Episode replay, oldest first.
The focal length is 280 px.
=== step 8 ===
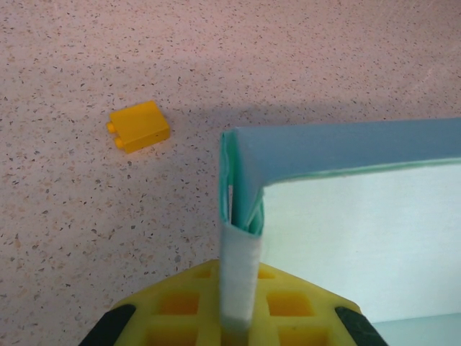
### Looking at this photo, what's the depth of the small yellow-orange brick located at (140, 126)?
approx. 222 mm

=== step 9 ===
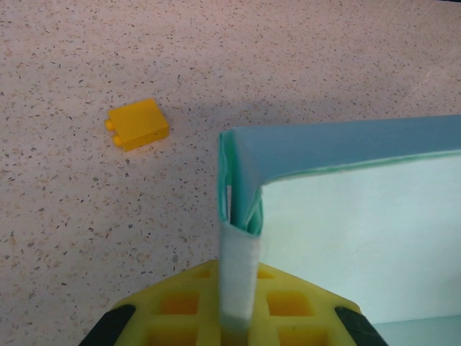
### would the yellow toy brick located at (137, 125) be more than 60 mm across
no

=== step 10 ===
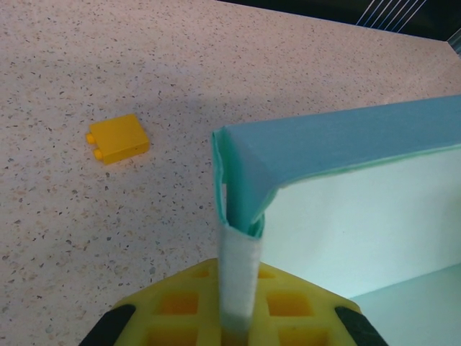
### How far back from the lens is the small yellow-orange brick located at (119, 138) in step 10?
approx. 226 mm

